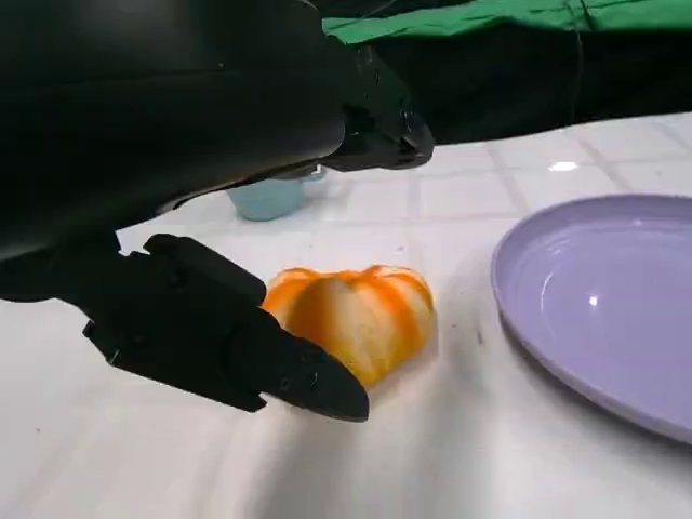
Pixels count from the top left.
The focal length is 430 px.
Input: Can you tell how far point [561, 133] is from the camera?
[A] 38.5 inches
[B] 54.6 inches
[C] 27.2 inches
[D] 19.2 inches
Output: D
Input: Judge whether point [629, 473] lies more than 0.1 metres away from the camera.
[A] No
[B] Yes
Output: B
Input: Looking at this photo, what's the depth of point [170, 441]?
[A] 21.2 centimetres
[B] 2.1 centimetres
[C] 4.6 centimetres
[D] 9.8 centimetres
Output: A
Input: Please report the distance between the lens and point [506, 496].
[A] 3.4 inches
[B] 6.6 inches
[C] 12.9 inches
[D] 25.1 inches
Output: B
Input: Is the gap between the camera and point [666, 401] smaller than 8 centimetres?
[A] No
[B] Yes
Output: A
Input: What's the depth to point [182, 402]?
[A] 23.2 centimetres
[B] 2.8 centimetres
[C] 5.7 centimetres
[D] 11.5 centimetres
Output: A
